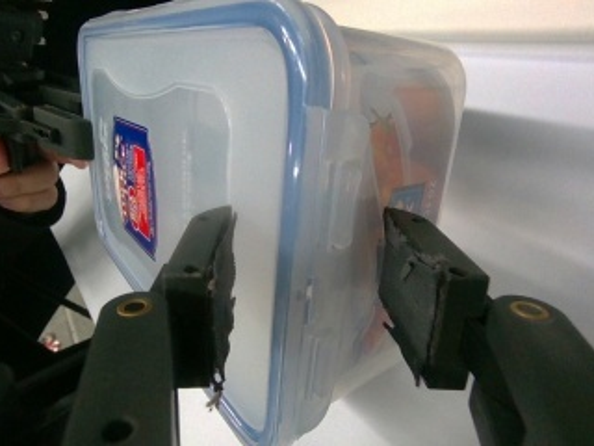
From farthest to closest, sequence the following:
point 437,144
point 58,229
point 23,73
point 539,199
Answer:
point 58,229, point 23,73, point 539,199, point 437,144

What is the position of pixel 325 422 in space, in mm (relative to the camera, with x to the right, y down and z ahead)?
(12, 87, 176)

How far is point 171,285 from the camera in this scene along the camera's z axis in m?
0.068

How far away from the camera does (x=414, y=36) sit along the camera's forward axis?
23.0 cm

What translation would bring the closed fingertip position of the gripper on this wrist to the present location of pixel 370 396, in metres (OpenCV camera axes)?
(0.030, 0.066, 0.058)

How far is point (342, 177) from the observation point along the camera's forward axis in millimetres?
81

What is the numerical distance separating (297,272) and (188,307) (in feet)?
0.082

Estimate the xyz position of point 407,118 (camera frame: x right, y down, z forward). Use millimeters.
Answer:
(27, -26, 101)

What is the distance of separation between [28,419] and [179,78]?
98 mm

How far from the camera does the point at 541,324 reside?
0.067 metres

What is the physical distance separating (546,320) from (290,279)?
0.148 ft

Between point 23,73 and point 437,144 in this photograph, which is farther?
point 23,73

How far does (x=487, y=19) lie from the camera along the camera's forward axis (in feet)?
0.665

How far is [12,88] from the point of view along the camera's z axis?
0.253m

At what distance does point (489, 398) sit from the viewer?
0.218ft

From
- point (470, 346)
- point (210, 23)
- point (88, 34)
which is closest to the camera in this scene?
point (470, 346)

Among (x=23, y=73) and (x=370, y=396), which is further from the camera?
(x=23, y=73)

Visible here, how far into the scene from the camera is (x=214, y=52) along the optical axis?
0.096 metres

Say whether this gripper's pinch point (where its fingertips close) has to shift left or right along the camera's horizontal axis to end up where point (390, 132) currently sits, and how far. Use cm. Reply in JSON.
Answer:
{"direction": "right", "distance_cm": 2.2}

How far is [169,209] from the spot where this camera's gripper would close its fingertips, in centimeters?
6.6

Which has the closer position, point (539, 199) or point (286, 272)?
point (286, 272)

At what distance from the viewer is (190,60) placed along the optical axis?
0.109 m

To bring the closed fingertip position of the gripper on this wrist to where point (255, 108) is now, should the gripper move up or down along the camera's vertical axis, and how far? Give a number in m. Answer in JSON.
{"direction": "up", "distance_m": 0.031}

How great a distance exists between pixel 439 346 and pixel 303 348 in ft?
0.095

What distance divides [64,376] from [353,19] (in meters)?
0.274

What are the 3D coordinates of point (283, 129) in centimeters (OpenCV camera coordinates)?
(-0.3, -1.9, 8.0)

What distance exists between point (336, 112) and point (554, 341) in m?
0.051
